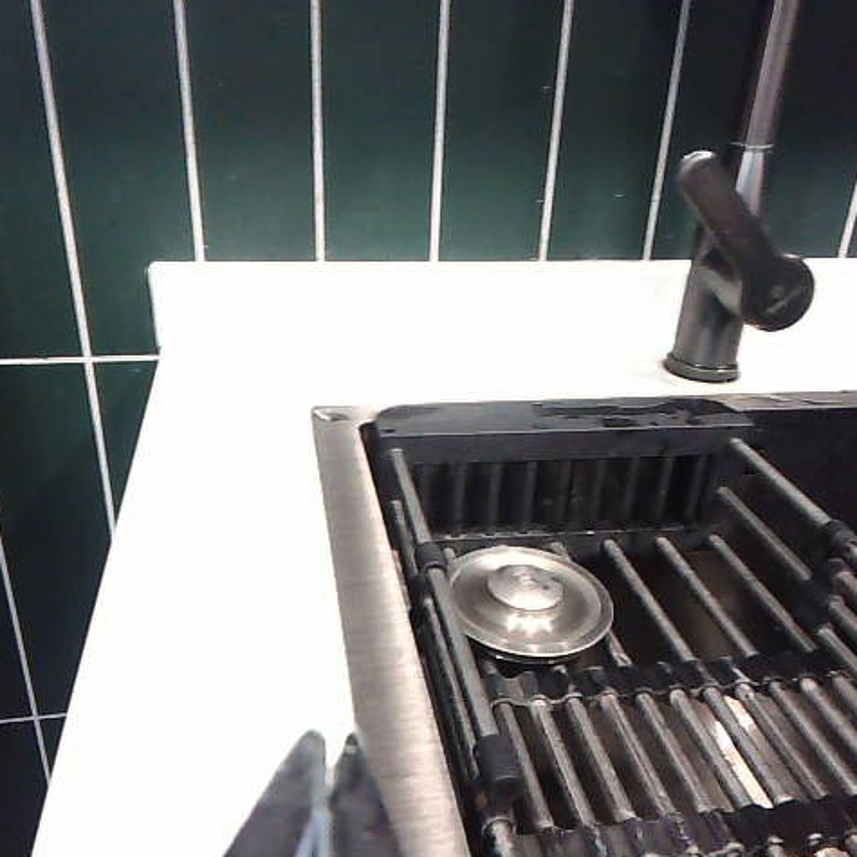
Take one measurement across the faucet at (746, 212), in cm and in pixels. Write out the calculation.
Physical span: about 18.8 cm
Endpoints: (735, 378), (757, 59)
Span in the image = sqrt((757 - 735)^2 + (378 - 59)^2) = 320 px
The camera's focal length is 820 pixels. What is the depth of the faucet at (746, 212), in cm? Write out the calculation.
Distance = focal length * physical span / span in the image = 820 * 18.8 / 320 = 48.2 cm
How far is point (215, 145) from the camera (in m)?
0.50
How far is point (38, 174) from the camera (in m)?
0.49
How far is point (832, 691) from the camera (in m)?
0.37
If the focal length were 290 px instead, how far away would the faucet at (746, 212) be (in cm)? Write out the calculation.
Distance = focal length * physical span / span in the image = 290 * 18.8 / 320 = 17.0 cm
